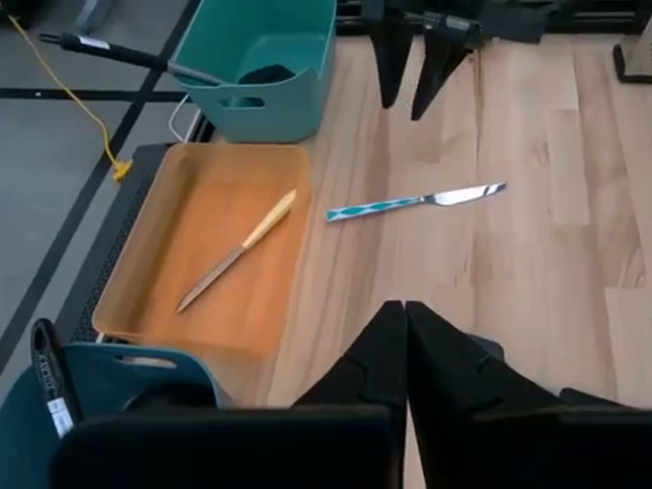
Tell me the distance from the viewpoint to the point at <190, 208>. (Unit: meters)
0.606 m
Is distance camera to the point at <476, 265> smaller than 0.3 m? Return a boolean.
false
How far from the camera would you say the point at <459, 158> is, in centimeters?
57.0 cm
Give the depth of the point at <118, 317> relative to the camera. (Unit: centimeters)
50.1 cm
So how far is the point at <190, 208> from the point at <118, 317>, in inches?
6.8 in
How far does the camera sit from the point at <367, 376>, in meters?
0.067 m
